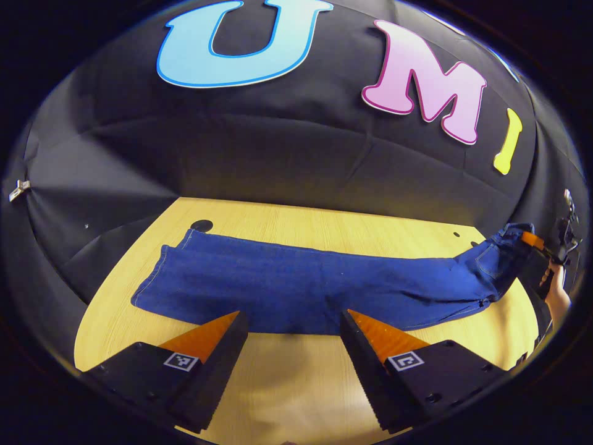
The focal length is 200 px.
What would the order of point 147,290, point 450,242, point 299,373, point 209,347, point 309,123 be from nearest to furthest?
point 209,347 → point 299,373 → point 147,290 → point 309,123 → point 450,242

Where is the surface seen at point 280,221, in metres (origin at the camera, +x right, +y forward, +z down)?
(-0.040, 0.500, -0.003)

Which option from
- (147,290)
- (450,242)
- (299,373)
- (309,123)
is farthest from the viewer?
(450,242)

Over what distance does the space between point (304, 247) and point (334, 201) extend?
18.7 centimetres

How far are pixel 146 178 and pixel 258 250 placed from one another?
0.413 m

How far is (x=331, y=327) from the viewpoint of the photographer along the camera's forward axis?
0.250 metres

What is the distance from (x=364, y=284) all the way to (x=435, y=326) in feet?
0.573

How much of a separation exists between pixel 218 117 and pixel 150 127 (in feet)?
0.596

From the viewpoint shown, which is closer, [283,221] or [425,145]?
[425,145]

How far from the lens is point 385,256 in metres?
0.411

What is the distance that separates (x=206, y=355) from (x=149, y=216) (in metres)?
0.607

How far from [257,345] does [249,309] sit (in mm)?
66

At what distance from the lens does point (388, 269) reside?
367mm

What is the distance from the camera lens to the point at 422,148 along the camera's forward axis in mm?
357

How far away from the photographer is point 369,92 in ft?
0.897

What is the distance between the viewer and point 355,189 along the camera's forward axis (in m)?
0.485

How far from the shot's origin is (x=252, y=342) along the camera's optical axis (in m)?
0.219

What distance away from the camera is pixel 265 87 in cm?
27.7

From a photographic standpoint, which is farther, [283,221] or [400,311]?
[283,221]

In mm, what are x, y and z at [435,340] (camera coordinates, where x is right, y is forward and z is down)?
(240, 219, 226)

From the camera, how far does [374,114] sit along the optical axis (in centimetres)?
31.3

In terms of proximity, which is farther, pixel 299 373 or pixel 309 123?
pixel 309 123

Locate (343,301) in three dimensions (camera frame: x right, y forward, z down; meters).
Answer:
(0.077, 0.293, 0.145)
